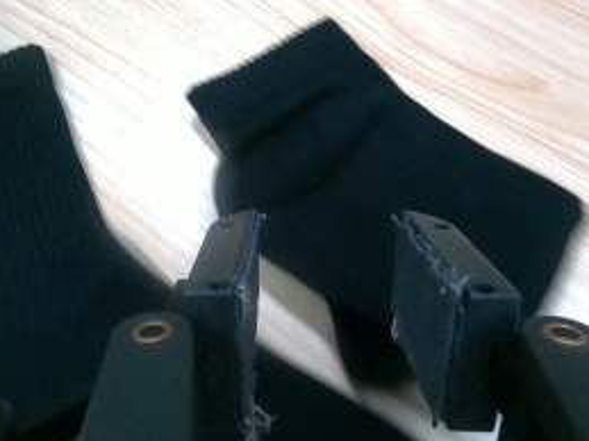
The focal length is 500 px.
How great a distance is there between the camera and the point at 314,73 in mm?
198

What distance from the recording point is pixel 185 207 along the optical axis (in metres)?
0.176

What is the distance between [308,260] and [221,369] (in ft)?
0.308

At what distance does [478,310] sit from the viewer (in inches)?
2.82

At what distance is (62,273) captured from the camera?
0.161 metres

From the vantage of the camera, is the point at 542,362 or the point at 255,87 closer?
the point at 542,362

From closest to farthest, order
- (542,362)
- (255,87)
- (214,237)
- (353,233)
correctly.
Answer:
(542,362)
(214,237)
(353,233)
(255,87)

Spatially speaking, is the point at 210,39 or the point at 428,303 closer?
the point at 428,303

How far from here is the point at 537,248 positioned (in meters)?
0.168

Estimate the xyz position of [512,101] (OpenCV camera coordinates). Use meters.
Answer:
(0.087, -0.048, 0.200)

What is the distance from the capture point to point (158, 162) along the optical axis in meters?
0.184

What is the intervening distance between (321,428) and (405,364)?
35 mm

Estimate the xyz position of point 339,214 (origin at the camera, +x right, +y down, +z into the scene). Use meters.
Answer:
(0.016, -0.002, 0.172)

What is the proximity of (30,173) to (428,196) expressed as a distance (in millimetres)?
144

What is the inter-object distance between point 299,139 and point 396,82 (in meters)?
0.051

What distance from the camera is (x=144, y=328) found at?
0.070 meters

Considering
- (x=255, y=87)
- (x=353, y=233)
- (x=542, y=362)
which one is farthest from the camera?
(x=255, y=87)

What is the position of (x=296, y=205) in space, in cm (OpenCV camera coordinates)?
(0.1, -0.5, 17.3)

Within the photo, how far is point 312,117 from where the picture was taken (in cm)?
18.7

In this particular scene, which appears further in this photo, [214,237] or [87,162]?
[87,162]

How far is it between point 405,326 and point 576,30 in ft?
0.618

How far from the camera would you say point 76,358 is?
0.493 ft

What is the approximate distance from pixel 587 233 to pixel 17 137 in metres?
0.211
